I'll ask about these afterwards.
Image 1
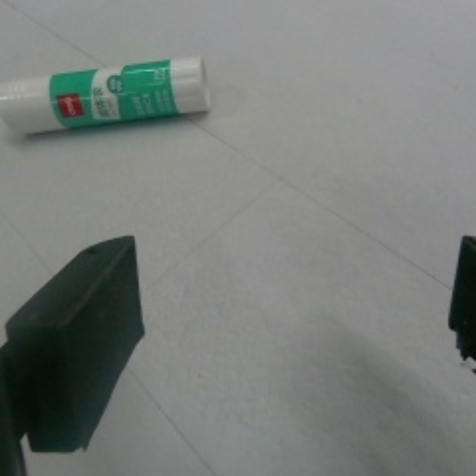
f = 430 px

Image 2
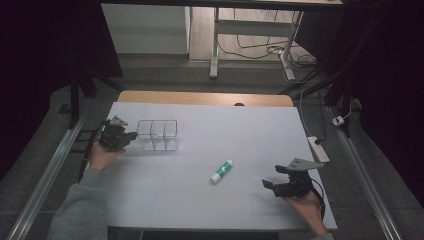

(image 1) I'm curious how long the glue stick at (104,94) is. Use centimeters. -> 9.6
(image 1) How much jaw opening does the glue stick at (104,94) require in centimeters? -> 2.4
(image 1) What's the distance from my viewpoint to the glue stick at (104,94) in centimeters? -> 19.5
